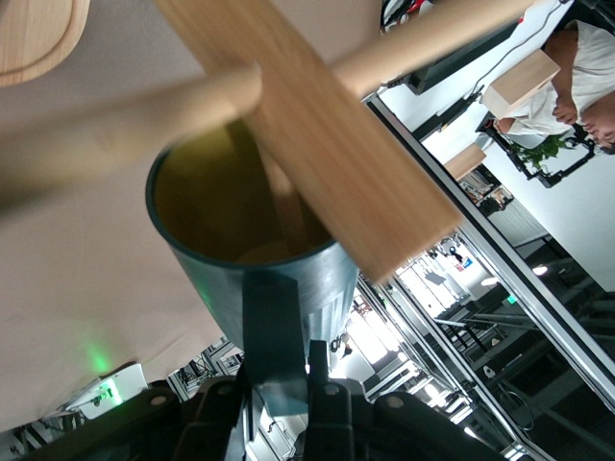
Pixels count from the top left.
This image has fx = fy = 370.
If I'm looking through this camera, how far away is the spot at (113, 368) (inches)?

44.0 inches

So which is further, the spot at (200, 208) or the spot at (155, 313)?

The spot at (155, 313)

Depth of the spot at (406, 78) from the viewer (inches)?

27.1 inches

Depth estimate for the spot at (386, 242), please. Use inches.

4.3 inches

